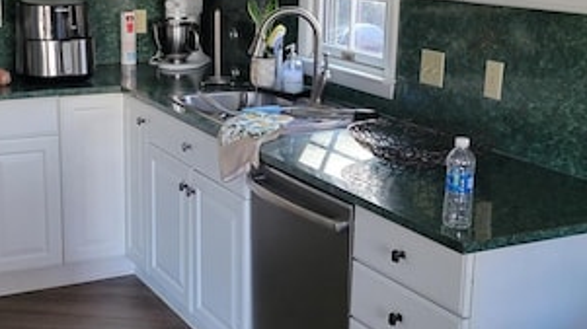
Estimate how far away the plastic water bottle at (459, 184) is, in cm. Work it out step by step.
Edges: (461, 136), (456, 232)
Physical span ~ 24.3 cm
Span in the image = sqrt((461 - 456)**2 + (232 - 136)**2) = 96 px
Focal length ~ 900 px
Distance from the camera = focal length * physical span / span in the image = 900 * 24.3 / 96 = 227.8 cm
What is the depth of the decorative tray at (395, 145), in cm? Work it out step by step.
Edges: (350, 128), (447, 156)
Physical span ~ 31.9 cm
Span in the image = sqrt((447 - 350)**2 + (156 - 128)**2) = 101 px
Distance from the camera = focal length * physical span / span in the image = 900 * 31.9 / 101 = 284.3 cm
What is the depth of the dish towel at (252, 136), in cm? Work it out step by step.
Edges: (279, 107), (224, 179)
Physical span ~ 29.6 cm
Span in the image = sqrt((279 - 224)**2 + (179 - 107)**2) = 91 px
Distance from the camera = focal length * physical span / span in the image = 900 * 29.6 / 91 = 292.7 cm
